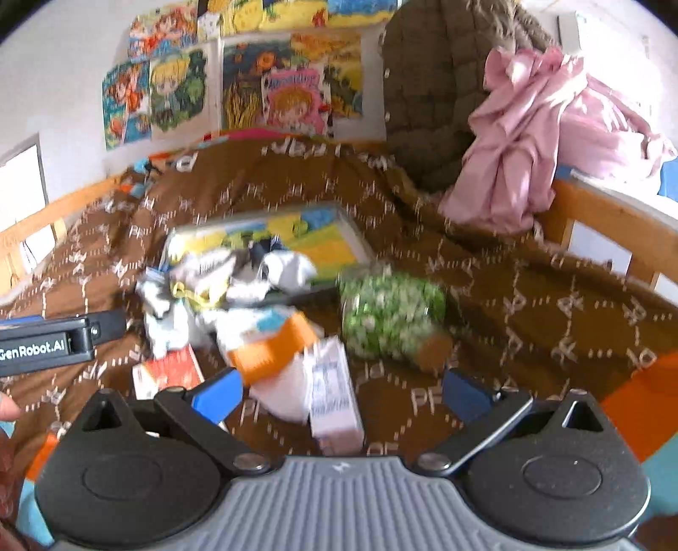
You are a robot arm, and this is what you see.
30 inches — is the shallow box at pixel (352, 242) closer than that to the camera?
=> yes
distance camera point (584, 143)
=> 14.5 inches
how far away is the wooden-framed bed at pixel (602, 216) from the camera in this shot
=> 13.2 inches
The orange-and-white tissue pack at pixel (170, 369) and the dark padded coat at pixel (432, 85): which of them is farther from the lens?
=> the dark padded coat
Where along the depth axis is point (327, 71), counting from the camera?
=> 38.1 inches
